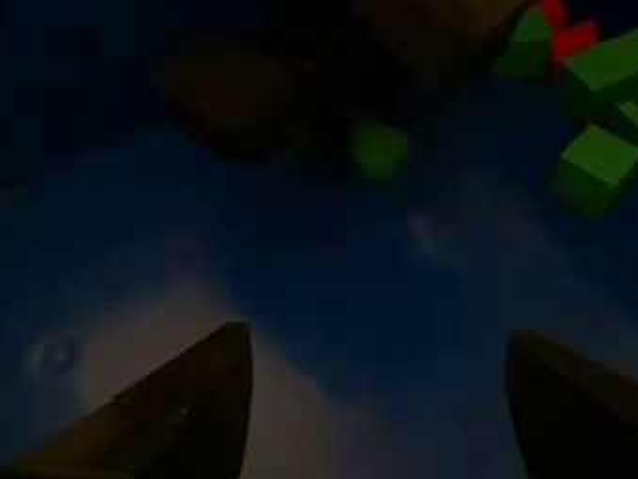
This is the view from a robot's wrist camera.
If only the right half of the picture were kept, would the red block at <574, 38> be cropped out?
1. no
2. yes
1

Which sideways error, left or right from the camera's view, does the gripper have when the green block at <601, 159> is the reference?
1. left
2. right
1

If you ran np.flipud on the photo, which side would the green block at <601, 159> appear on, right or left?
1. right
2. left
1

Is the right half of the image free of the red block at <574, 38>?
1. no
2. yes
1

